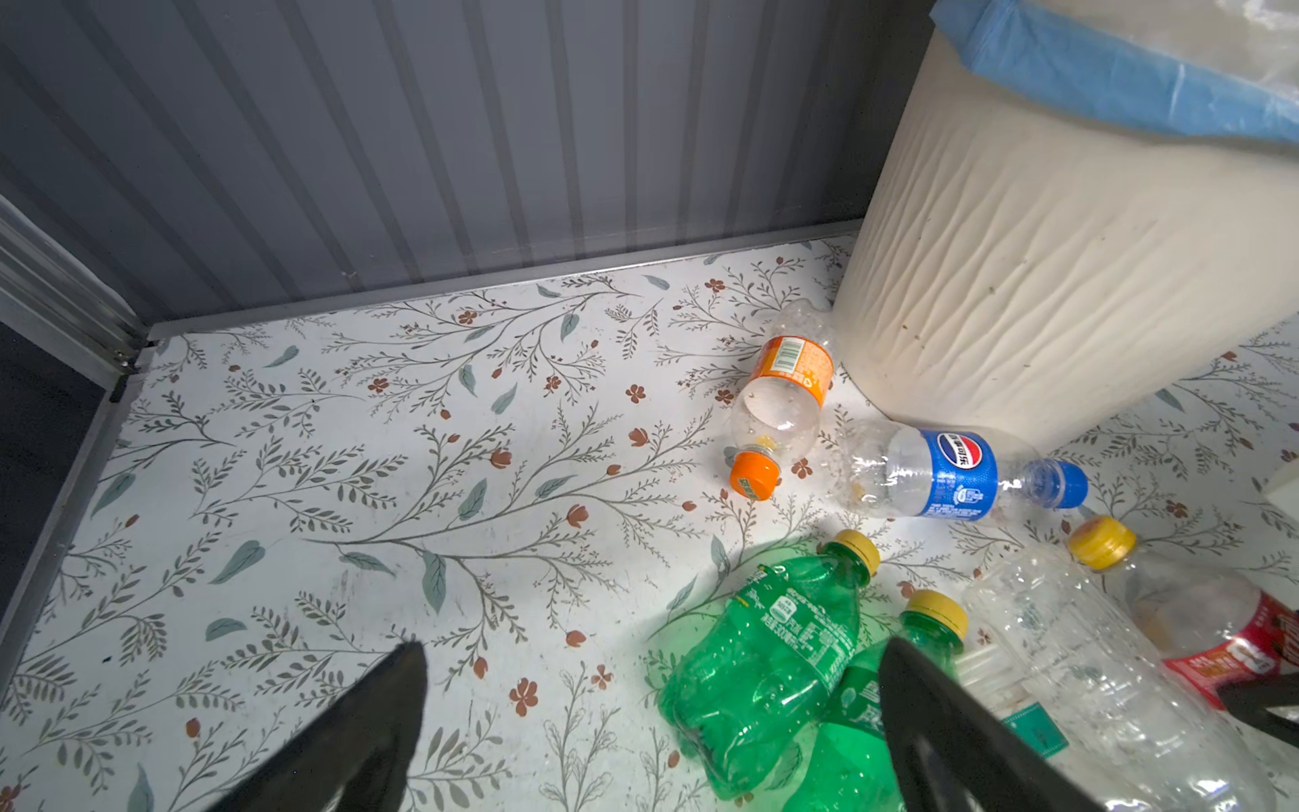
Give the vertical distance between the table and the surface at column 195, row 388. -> 0.0 cm.
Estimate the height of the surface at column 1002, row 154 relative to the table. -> 19.5 cm.
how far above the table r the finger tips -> 20.4 cm.
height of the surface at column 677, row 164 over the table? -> 6.7 cm.
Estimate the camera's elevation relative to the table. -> 31.1 cm.
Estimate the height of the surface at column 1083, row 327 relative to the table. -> 13.9 cm.
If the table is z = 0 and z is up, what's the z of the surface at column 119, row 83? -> 16.1 cm.
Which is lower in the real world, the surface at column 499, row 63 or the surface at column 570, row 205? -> The surface at column 570, row 205.
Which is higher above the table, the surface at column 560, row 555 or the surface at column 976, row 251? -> The surface at column 976, row 251.
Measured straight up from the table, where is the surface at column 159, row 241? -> 5.3 cm.
